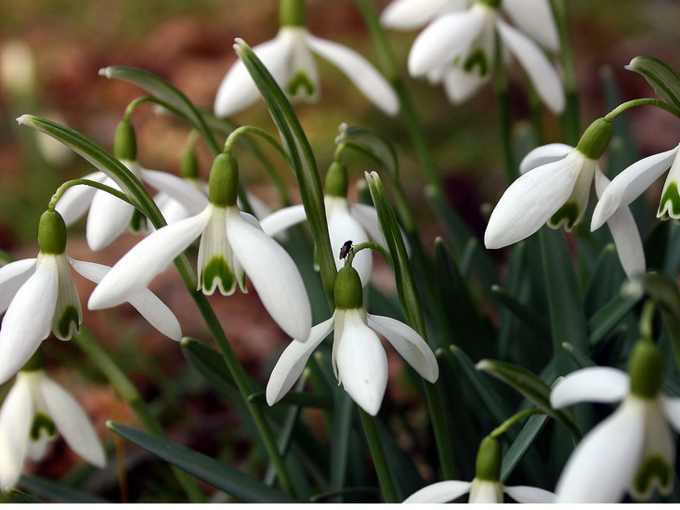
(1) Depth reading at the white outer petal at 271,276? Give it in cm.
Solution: 17.7 cm.
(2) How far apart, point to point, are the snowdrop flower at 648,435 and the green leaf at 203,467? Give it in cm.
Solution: 8.2 cm.
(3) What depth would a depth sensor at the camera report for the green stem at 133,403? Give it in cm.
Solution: 23.0 cm.
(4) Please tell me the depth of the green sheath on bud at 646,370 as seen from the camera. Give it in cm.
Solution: 15.7 cm.
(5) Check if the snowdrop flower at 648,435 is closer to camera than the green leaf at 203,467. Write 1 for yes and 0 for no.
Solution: 1
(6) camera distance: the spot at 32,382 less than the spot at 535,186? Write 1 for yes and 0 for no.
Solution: 0
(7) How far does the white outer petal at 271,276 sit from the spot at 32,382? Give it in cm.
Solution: 7.2 cm.
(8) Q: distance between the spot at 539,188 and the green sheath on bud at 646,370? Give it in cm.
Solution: 4.3 cm.
